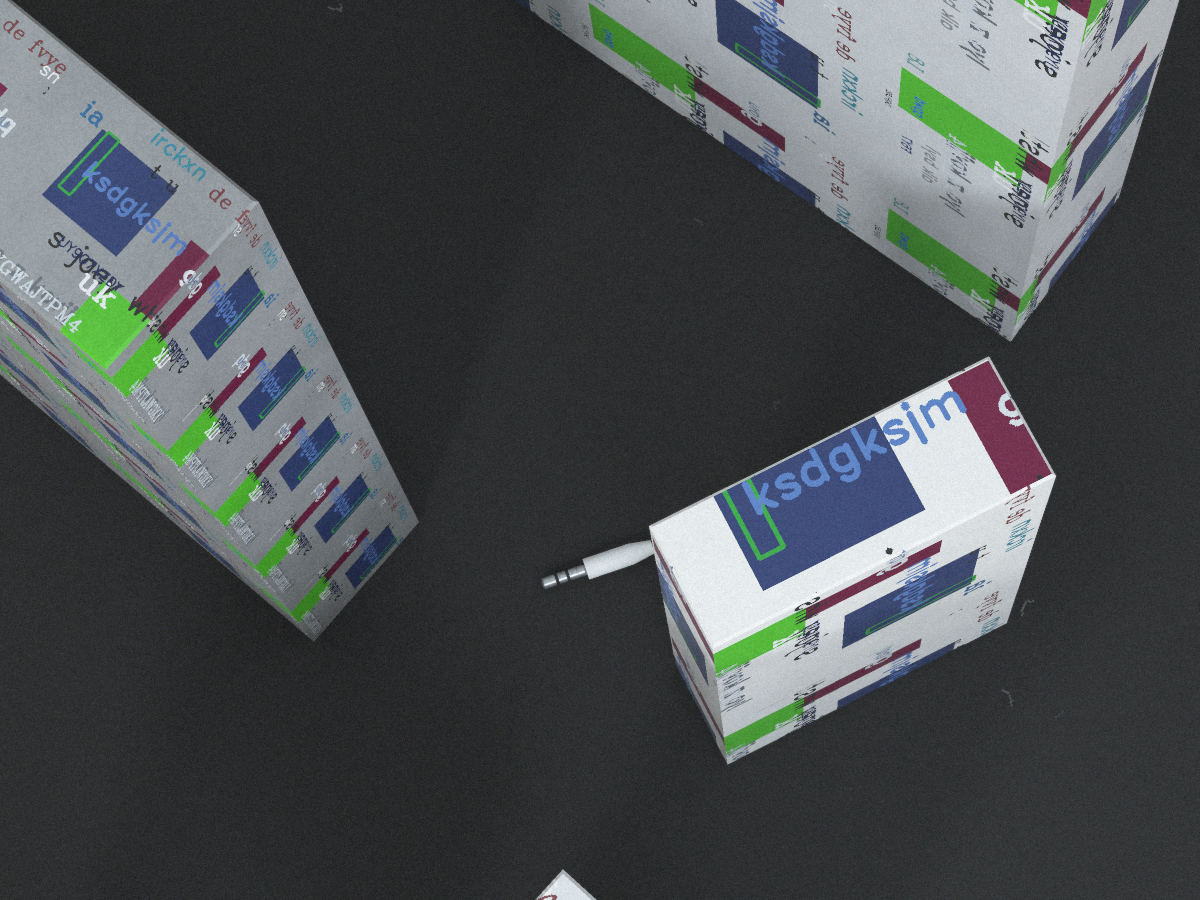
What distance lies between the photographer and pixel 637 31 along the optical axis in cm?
93.8

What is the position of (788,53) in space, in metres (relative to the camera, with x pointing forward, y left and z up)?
(0.864, -0.053, 0.111)

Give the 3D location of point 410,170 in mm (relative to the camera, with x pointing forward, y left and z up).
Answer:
(983, 60, 89)

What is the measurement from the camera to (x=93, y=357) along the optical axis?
2.161 feet

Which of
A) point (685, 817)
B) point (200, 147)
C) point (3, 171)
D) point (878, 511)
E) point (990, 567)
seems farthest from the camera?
point (200, 147)

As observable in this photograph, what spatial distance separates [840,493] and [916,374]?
0.202m

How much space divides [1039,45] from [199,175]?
20.8cm

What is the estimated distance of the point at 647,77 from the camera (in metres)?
0.971

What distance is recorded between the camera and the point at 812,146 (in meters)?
0.921

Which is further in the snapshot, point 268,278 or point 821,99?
point 821,99

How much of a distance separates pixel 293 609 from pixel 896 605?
7.38 inches

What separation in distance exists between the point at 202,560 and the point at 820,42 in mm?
259

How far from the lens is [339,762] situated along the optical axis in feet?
3.070

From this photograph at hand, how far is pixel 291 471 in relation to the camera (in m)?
0.812

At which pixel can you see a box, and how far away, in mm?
(852, 558), 756 mm

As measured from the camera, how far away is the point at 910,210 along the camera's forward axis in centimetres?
91.1

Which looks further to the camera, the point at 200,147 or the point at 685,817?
the point at 200,147

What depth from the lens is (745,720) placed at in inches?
34.30
